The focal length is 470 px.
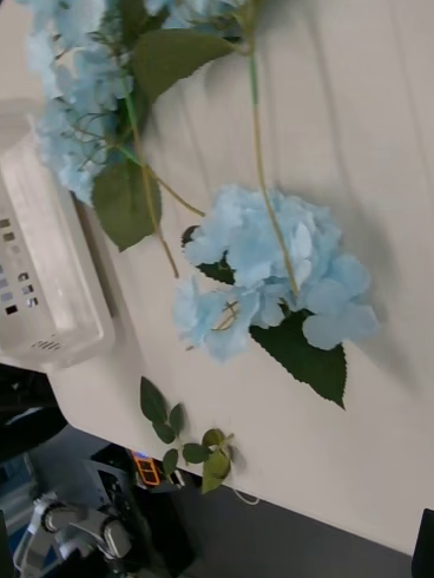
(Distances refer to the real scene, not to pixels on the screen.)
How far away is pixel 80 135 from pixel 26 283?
41.8 centimetres

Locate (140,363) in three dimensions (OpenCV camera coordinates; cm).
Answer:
(-11.5, 11.3, 69.8)

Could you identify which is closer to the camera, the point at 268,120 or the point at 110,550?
the point at 268,120

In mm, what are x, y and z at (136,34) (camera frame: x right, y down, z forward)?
(-74, -232, 421)

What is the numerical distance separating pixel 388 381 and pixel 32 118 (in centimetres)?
54.3

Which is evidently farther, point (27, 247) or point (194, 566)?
point (194, 566)

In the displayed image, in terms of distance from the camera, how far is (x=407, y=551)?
0.438 metres

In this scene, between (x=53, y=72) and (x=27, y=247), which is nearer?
(x=53, y=72)

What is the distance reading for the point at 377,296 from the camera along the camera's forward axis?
14.84 inches

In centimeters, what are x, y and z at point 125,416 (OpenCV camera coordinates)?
(-15.9, 22.2, 79.8)

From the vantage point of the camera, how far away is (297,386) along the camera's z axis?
47.5 centimetres

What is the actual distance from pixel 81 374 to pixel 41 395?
0.415m

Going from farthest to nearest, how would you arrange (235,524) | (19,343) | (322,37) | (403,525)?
(235,524), (19,343), (403,525), (322,37)

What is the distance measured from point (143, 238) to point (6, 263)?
0.392 meters

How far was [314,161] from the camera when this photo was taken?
1.242 feet

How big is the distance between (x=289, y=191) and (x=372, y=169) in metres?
0.079

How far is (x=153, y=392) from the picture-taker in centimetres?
68.7

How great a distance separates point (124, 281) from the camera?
0.655 meters

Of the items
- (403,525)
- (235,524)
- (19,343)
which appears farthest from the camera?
(235,524)

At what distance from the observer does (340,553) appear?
1.654 m

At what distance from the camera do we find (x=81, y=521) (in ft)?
7.953

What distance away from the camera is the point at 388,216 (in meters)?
0.349

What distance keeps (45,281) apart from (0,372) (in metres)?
0.473
